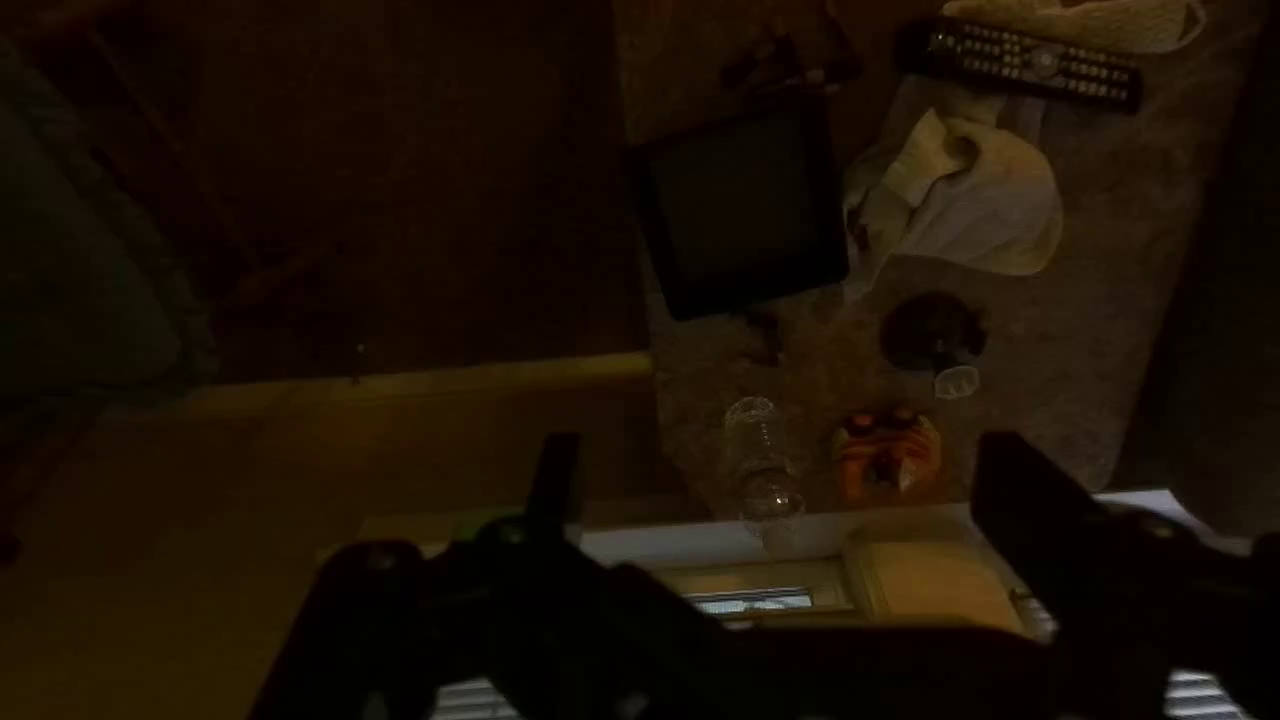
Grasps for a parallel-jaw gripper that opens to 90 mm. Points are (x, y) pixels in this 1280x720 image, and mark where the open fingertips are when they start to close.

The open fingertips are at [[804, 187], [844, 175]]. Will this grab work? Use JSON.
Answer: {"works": true}

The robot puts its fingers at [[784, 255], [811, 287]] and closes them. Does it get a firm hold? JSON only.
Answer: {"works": true}

